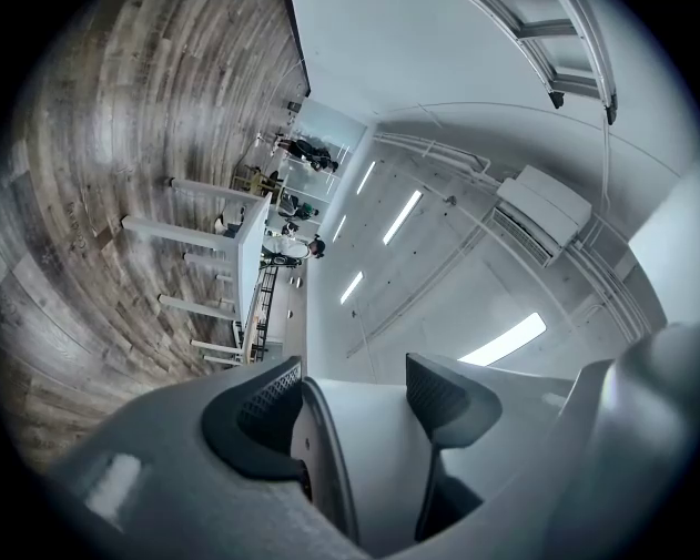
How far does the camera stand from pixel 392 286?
385.3 centimetres

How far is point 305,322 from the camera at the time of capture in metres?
4.910

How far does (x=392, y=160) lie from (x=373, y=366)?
644.5 centimetres

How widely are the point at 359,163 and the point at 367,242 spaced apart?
9.648ft

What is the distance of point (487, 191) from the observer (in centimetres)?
168.8

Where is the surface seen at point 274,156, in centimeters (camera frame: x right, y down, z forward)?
(-197.5, -320.9, 355.8)

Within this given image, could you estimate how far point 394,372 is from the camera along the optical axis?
3008 mm

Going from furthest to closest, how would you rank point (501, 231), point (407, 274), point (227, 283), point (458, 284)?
point (407, 274) > point (227, 283) > point (458, 284) > point (501, 231)

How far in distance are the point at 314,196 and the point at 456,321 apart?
621.9 cm

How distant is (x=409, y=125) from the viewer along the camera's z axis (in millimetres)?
2906

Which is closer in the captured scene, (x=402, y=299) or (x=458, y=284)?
(x=458, y=284)

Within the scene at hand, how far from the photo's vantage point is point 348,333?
4950 millimetres

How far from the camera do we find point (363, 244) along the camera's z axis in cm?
578.8

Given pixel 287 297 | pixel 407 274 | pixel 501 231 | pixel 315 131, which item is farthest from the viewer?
pixel 287 297

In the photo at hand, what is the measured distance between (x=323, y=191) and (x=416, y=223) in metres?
4.090

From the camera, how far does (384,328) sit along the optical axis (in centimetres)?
348.2

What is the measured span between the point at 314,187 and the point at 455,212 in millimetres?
5094

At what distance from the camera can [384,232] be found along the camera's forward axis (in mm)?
4724

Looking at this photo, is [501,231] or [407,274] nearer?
[501,231]

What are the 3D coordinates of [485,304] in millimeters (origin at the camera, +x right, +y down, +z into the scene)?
(1762, 328, 1831)

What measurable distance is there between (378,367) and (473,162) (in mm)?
3997

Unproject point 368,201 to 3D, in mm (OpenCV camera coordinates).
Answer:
(739, -3097, 6179)

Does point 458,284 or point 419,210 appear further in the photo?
point 419,210
